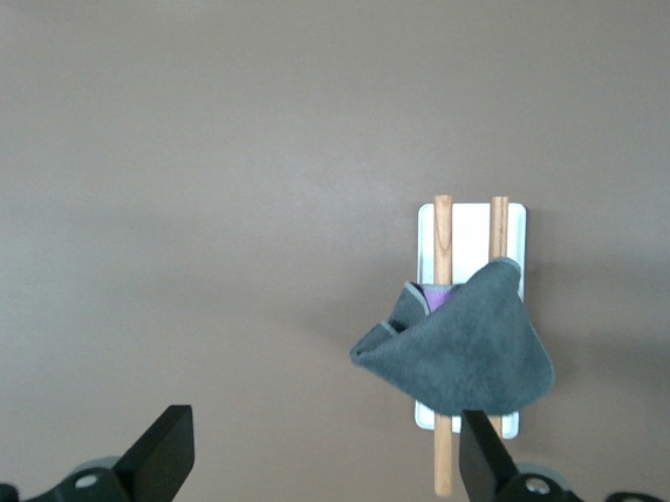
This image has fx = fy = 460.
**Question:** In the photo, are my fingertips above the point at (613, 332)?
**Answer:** No.

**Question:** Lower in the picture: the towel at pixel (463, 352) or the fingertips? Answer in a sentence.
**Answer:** In the picture, the fingertips appear lower than the towel at pixel (463, 352).

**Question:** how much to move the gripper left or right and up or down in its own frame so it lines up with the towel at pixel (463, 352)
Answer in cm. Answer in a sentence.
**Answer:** To line the gripper up with the towel at pixel (463, 352) in its own frame, it should move 9.2 cm to the right and 2.2 cm down.

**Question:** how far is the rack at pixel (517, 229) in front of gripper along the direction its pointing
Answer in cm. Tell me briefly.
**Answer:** Something like 29.3 cm.

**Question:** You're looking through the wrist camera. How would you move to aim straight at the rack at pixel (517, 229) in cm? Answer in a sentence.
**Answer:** Adjust 16.9 cm to the right and 7.0 cm up.

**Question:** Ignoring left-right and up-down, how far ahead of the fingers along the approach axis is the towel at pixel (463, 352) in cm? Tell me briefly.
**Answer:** 18.1 cm more.

